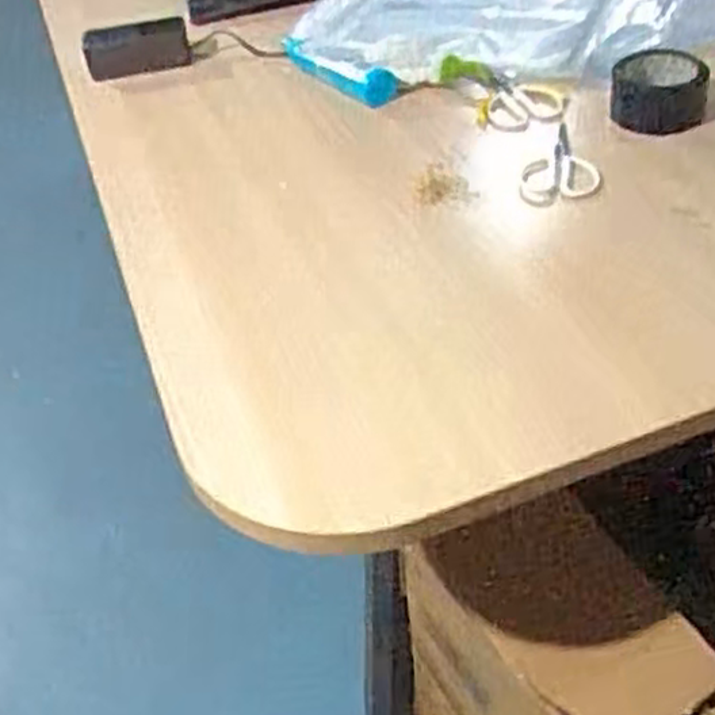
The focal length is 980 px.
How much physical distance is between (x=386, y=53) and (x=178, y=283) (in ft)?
1.25

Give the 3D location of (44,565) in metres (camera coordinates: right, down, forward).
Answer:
(-0.424, 0.280, 1.352)

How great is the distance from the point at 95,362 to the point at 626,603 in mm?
704

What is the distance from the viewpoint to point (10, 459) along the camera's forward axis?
51.66 inches

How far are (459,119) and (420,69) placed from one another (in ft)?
0.31

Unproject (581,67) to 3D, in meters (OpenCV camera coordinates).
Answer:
(0.272, -0.353, 1.166)

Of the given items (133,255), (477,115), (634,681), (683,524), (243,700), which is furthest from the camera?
(243,700)

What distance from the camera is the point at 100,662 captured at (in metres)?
1.37

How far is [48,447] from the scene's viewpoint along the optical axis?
1.32m

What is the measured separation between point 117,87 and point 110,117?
4.2 cm

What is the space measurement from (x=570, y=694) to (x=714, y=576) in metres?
0.20

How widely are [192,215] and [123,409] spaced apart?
28.1cm

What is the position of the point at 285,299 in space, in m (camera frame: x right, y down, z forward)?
(-0.083, -0.066, 1.120)

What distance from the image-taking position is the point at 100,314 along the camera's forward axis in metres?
1.22

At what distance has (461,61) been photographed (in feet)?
3.81

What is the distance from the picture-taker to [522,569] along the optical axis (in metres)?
1.02

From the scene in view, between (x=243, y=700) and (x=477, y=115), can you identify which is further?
(x=243, y=700)

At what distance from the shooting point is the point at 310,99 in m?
1.17

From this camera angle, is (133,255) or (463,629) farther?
(133,255)

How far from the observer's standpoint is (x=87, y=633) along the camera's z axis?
53.70 inches

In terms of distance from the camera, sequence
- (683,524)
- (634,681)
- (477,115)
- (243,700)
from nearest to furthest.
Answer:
(634,681), (683,524), (477,115), (243,700)

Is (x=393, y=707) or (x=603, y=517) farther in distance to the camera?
(x=393, y=707)

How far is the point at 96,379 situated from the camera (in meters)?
1.27
